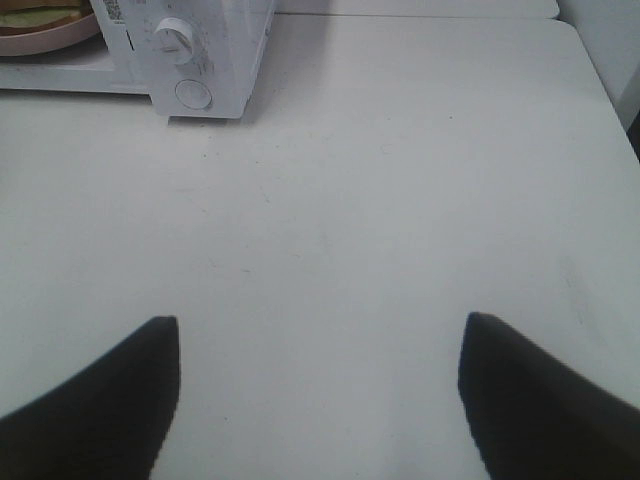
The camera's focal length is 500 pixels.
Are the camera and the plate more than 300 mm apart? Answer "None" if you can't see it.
yes
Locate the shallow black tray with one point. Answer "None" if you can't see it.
None
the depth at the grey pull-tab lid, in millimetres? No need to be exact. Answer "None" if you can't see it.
None
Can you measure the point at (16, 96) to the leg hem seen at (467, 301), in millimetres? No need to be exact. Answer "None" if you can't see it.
None
